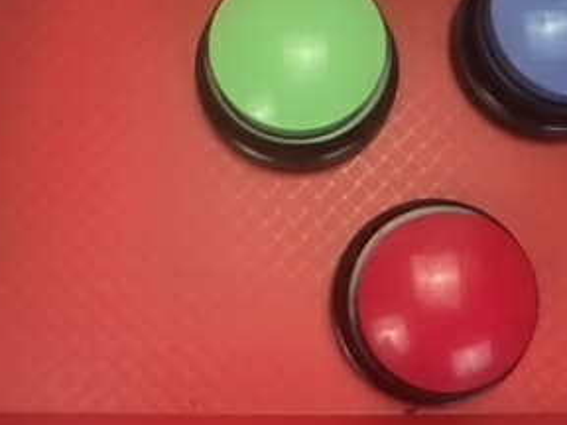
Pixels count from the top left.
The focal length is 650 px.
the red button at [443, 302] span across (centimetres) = 8
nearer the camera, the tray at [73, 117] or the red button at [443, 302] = red button
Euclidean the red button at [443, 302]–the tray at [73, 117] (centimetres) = 18
